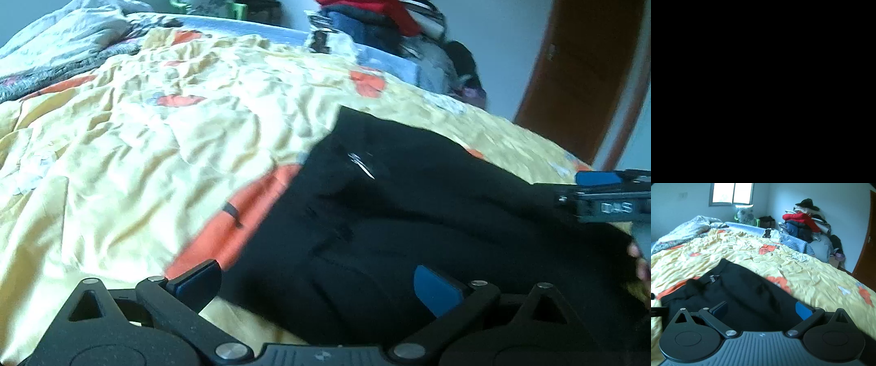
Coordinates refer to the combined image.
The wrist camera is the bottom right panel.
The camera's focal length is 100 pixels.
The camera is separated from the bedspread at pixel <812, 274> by 0.4 m.
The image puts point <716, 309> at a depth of 0.1 m.
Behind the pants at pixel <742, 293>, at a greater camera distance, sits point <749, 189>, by 1.6 m.
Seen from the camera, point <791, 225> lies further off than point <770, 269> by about 1.1 m.
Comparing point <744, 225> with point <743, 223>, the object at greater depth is point <743, 223>.
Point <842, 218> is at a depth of 1.3 m.
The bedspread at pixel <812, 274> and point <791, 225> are 1.4 m apart.
